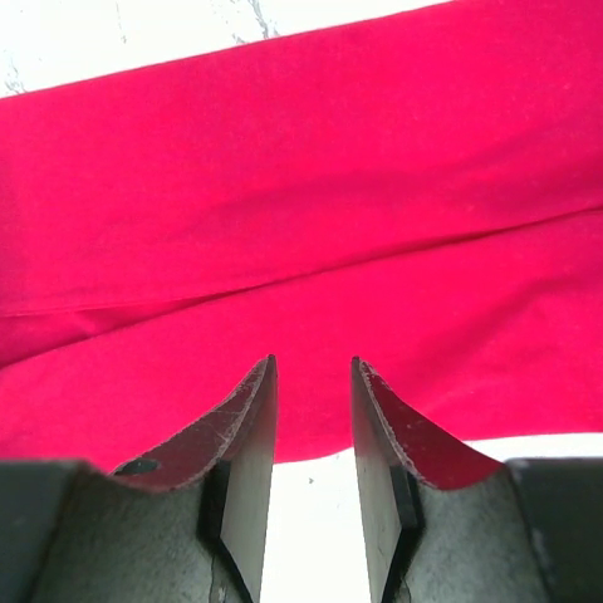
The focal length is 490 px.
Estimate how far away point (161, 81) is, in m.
0.254
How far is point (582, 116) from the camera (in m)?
0.223
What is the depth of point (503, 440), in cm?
25.7
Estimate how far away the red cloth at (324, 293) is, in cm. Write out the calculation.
True size: about 21.7 cm
Edge pixels: (313, 33), (331, 451)
Apparent size = sqrt((331 - 313)^2 + (451 - 33)^2) = 418 px
Depth = focal length * true size / apparent size = 490 * 21.7 / 418 = 25.4 cm
